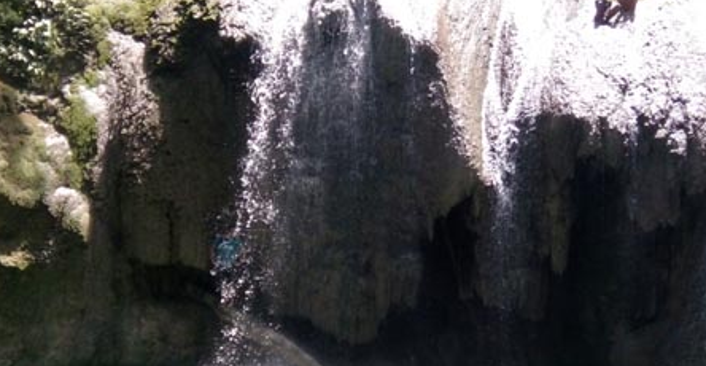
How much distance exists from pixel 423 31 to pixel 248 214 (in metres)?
3.94

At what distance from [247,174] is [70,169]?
267 centimetres

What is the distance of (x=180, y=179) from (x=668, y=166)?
7.51 metres

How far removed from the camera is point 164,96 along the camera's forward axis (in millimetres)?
19855

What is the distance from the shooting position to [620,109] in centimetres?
1830

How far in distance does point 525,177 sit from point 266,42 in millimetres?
4850

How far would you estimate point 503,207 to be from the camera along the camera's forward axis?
60.7ft

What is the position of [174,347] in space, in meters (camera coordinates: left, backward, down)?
(2.67, -18.53, 2.46)

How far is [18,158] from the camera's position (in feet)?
60.8

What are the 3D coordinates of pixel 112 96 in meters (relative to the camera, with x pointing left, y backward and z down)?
(3.89, -20.13, -1.40)

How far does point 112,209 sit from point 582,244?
726 cm

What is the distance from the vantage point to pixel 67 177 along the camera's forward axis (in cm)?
1888

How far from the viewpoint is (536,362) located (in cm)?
1860

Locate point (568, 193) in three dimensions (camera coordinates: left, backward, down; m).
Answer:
(-3.27, -18.43, 0.16)

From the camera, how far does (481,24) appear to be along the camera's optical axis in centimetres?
2003

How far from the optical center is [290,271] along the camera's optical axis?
18746mm

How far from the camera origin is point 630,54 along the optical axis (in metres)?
19.2

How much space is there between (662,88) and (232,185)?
270 inches
